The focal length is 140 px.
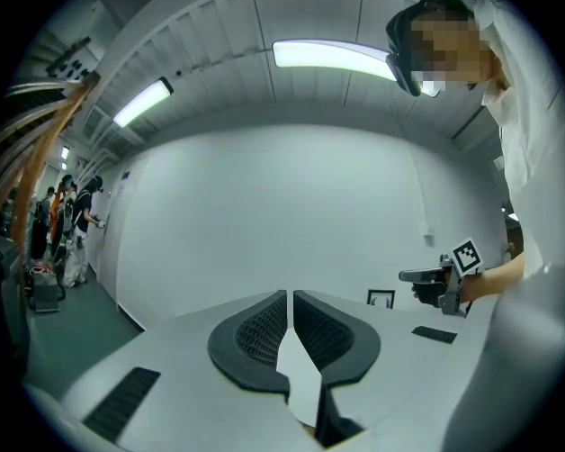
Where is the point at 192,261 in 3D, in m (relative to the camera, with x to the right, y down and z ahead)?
(-0.654, 0.261, 0.882)

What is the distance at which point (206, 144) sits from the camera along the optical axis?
1.12m

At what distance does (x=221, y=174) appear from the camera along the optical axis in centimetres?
99.9

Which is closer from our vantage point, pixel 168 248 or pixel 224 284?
pixel 224 284

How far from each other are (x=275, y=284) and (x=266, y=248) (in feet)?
0.73

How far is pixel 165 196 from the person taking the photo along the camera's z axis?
1.07 metres

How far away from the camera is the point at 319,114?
1005 millimetres

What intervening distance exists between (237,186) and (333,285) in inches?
36.21

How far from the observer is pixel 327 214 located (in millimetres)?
813

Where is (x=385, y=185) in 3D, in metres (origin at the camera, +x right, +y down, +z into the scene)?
(0.723, -0.288, 0.795)

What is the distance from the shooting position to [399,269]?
67.4 centimetres

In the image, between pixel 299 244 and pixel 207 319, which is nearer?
pixel 207 319

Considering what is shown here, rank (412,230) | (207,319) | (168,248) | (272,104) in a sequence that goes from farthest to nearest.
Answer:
(272,104), (168,248), (412,230), (207,319)

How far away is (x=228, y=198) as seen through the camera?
940mm

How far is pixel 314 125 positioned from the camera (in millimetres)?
982

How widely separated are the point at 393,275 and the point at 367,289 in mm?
198

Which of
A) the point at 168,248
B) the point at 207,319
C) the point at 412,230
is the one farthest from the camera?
the point at 168,248

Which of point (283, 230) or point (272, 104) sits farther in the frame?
point (272, 104)

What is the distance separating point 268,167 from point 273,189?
0.616 feet

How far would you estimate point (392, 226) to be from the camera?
0.73 m

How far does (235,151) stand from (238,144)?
3.24 inches

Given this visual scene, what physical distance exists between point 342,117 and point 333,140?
1.134ft

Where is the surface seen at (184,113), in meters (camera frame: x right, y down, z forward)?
(-1.288, -1.468, 1.244)
